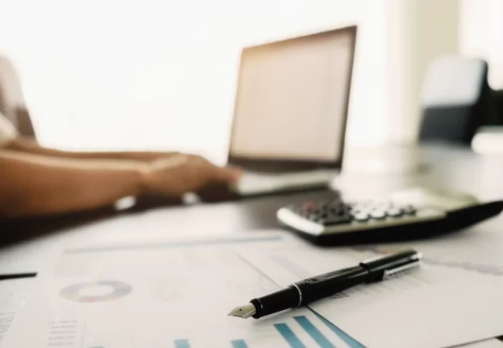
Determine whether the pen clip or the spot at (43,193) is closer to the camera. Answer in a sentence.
In the depth comparison of the pen clip and the spot at (43,193), the closer one is the pen clip.
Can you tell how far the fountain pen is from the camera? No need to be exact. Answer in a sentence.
Measured from the camera, the fountain pen is 56 centimeters away.
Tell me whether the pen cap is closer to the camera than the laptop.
Yes.
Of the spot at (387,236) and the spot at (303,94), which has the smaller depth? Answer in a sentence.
Comparing how far the spot at (387,236) and the spot at (303,94) are from the camera, the nearer is the spot at (387,236).
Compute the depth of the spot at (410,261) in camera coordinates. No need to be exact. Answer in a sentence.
The distance between the lens and the spot at (410,261) is 62 centimeters.
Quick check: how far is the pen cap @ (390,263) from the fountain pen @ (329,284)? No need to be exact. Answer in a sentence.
The real-world distance between the pen cap @ (390,263) and the fountain pen @ (329,284) is approximately 7 centimeters.
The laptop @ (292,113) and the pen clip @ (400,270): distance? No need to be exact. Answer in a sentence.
Going straight from the laptop @ (292,113) to the pen clip @ (400,270) covers 51 centimeters.
